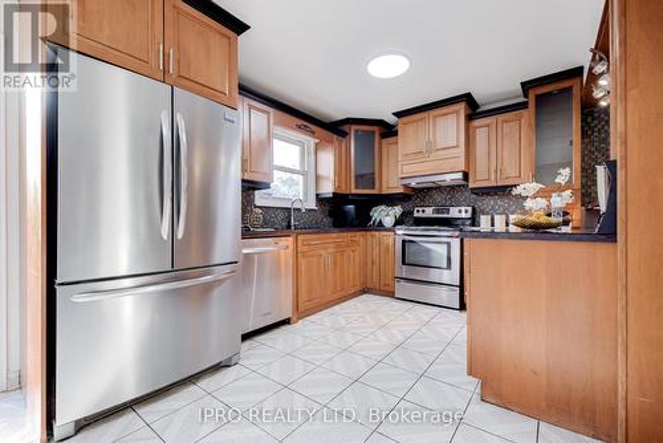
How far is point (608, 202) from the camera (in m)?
1.205
